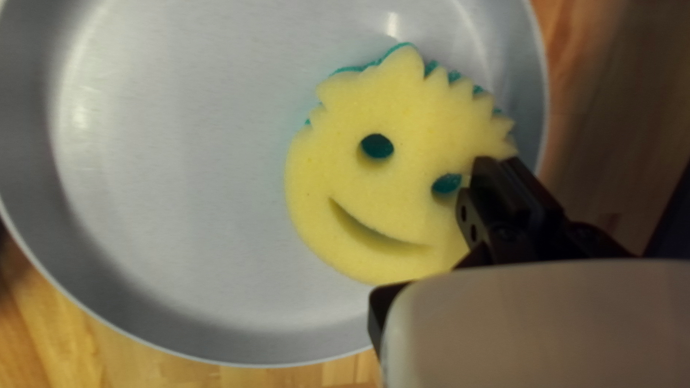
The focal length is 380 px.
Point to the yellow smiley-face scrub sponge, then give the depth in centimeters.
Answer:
(345,165), 15.6 centimeters

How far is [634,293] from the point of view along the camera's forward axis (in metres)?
0.072

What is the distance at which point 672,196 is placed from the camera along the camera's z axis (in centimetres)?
25.0

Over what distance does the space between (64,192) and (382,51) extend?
166mm

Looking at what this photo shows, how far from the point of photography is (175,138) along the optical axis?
182 mm

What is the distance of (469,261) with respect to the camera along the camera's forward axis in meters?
0.107

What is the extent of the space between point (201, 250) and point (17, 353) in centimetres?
13.6

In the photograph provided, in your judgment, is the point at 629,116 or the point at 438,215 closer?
the point at 438,215

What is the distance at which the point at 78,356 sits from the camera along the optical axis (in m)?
0.239

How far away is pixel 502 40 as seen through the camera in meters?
0.179

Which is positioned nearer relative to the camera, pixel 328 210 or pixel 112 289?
pixel 328 210

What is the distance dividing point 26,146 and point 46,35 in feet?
0.158

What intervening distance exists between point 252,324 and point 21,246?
0.412 feet

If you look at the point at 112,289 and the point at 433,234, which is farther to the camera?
the point at 112,289

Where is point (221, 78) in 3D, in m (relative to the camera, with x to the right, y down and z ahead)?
(-0.054, -0.051, 0.172)

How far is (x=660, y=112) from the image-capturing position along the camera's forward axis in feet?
0.718

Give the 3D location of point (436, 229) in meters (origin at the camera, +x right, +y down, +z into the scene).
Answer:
(0.041, 0.016, 0.163)

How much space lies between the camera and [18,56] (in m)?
0.146
